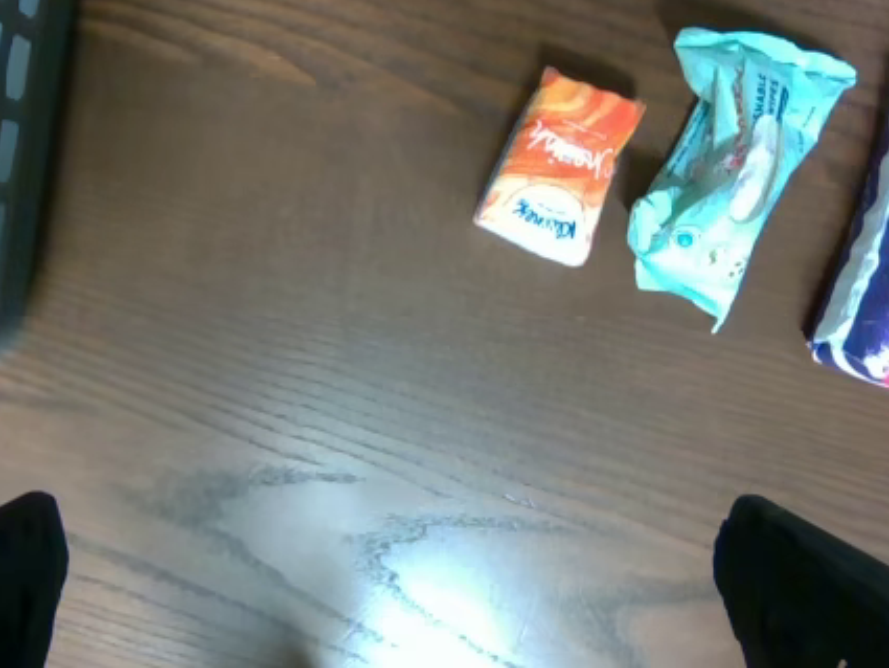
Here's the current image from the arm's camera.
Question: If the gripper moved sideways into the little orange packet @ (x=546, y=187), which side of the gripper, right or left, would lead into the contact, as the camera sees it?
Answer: right

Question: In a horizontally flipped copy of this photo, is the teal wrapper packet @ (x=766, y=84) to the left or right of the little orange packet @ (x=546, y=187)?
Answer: left

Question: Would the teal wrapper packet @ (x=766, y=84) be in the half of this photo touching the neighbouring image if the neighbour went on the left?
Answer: no

